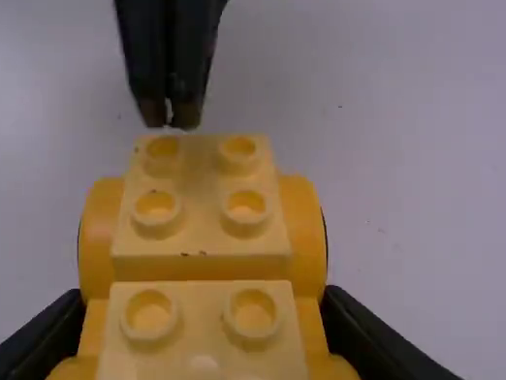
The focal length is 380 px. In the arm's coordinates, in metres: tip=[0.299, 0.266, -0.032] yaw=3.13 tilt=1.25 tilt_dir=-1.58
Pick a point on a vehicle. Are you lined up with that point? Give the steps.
Vehicle: at (203, 248)
Going straight down, the gripper lands at: (206, 309)
Gap right in the image ≈ 0.000 m
Gap up in the image ≈ -0.003 m
Image right, in the arm's axes = (cos(yaw), sin(yaw)) = (cos(3.13), sin(3.13)) = (-1.000, 0.012)
Image up, in the arm's axes = (-sin(yaw), cos(yaw)) = (-0.012, -1.000)
Move = gap right × image right + gap up × image up = 0.000 × (-1.000, 0.012) + (-0.003) × (-0.012, -1.000) = (0.000, 0.003) m
Target = tip + move = (0.299, 0.266) + (0.000, 0.003) = (0.299, 0.269) m
Length of the move = √(0.000² + 0.003²) = 0.003 m
Lined up (within 0.02 m)? 0.003 < 0.02, so yes
